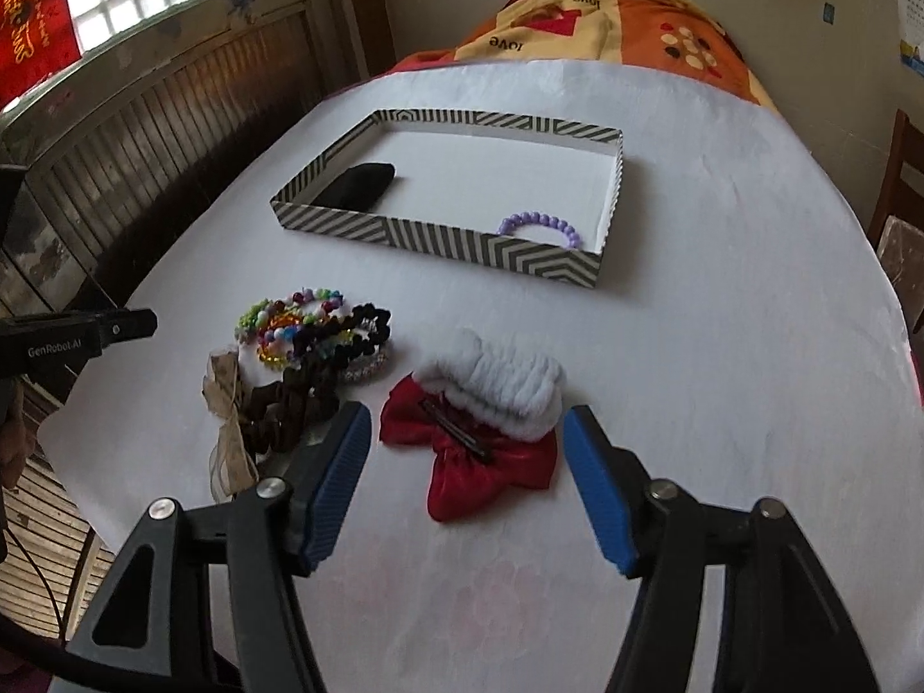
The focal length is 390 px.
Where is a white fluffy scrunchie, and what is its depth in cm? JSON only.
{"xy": [511, 387], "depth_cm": 20.2}
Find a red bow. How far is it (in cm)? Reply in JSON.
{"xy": [465, 486], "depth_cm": 19.6}
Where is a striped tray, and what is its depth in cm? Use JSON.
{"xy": [557, 263], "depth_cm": 28.5}
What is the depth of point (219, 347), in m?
0.296
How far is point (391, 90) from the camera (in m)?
0.538
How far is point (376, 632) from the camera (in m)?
0.157
